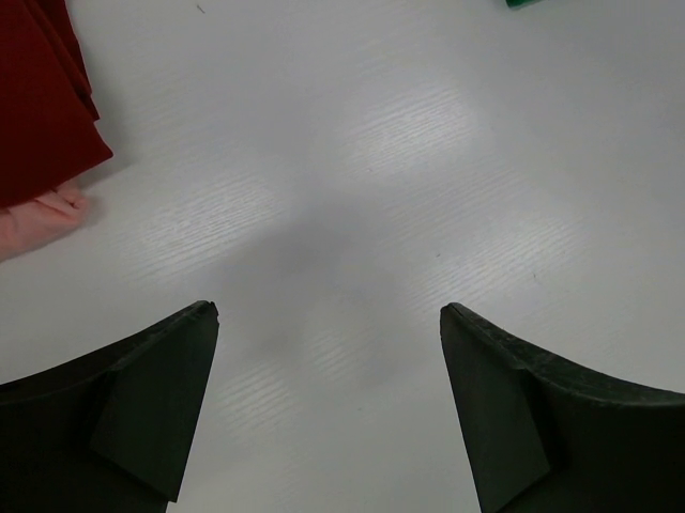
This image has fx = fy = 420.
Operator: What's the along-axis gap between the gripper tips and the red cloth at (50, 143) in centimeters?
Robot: Approximately 10.2 centimetres.
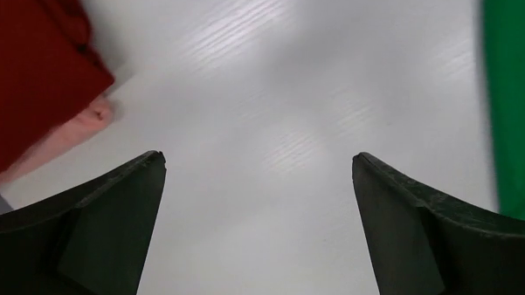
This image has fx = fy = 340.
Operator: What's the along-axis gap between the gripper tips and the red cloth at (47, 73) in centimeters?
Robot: Approximately 9.3 centimetres.
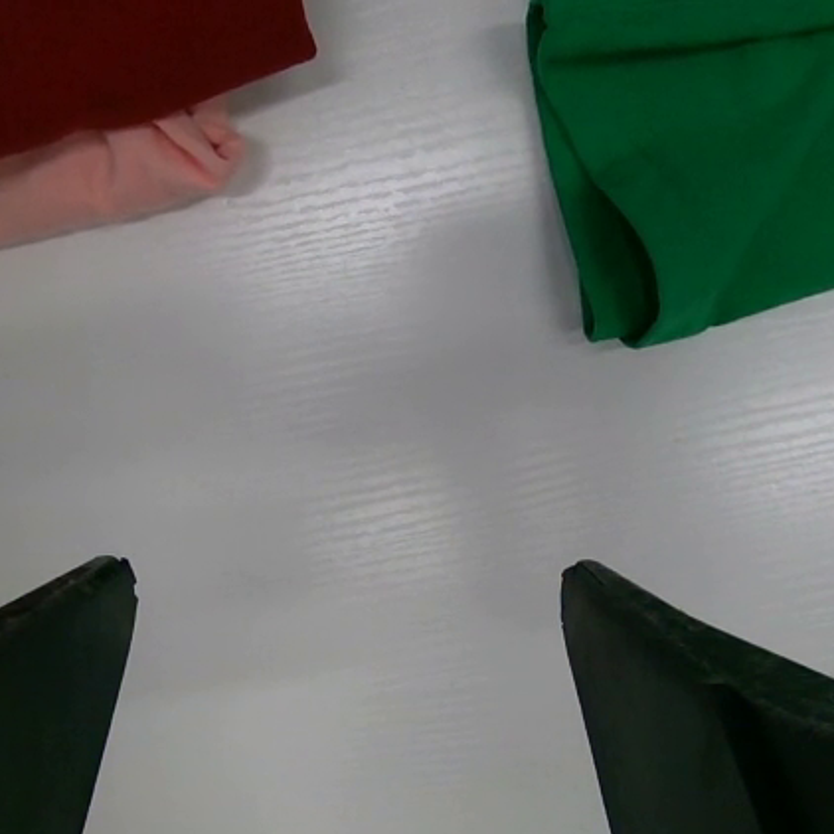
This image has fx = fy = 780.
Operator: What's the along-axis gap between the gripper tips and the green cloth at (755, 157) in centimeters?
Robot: Approximately 11.7 centimetres.
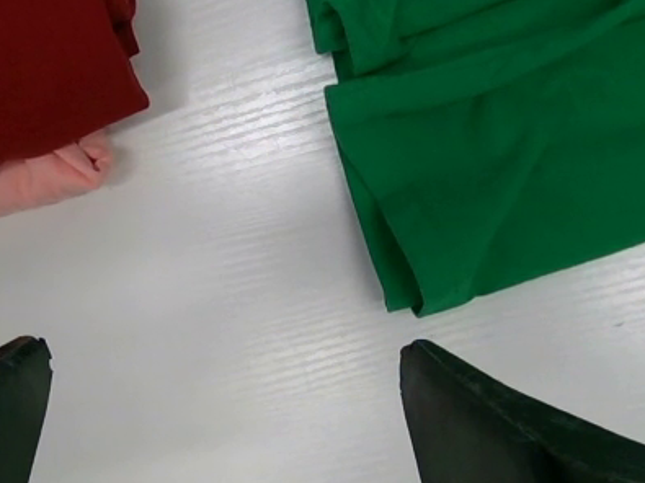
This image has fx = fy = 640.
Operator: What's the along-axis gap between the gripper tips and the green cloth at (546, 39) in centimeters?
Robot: Approximately 13.1 centimetres.
